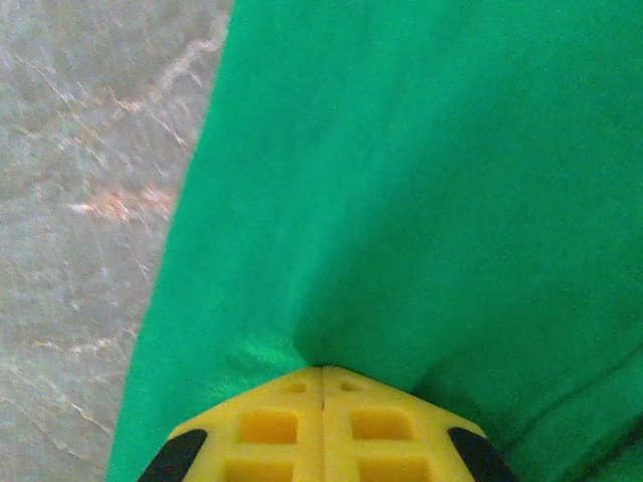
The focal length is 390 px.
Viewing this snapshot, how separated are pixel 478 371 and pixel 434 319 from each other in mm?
13

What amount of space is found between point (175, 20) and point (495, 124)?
90mm

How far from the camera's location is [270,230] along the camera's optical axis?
0.098 meters

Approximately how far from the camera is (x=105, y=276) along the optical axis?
0.134 m

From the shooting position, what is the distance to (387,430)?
0.072 metres

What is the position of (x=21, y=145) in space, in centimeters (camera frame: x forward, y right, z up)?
(15.2, -11.9, 3.6)

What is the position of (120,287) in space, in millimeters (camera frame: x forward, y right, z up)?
(131, -69, -17)

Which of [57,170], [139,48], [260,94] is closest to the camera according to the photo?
[260,94]

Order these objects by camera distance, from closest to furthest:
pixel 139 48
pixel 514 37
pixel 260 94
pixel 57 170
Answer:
pixel 514 37
pixel 260 94
pixel 139 48
pixel 57 170

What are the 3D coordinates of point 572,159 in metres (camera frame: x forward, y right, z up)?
(0.065, 0.041, 0.013)

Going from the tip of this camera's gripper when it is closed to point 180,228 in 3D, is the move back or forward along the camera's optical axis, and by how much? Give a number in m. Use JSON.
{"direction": "forward", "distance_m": 0.020}

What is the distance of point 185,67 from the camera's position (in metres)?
0.107

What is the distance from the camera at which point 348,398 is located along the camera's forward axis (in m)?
0.073

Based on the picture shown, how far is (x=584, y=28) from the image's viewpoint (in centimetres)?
6.2

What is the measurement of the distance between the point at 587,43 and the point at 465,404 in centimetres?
6.8

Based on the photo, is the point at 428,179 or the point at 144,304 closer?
the point at 428,179

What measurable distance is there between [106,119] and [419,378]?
0.397 feet

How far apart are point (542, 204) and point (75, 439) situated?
0.603ft

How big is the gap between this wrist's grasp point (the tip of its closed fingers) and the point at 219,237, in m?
0.047

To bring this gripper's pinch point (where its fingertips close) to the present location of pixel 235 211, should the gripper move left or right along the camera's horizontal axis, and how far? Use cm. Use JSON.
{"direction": "left", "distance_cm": 2.4}

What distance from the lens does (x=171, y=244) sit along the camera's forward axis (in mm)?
116

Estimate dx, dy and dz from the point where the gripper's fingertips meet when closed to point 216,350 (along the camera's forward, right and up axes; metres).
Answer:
(0.016, -0.031, 0.004)

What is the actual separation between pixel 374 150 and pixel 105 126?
94mm

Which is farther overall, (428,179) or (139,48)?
(139,48)

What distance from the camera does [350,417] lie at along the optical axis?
6.8cm

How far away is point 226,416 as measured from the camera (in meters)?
0.067

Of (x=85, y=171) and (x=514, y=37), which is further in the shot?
(x=85, y=171)
